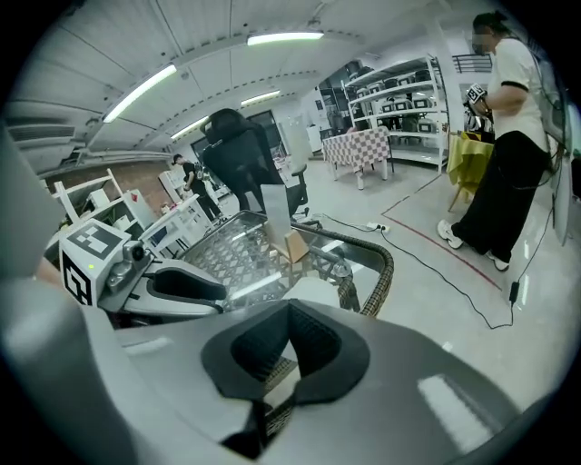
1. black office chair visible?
Yes.
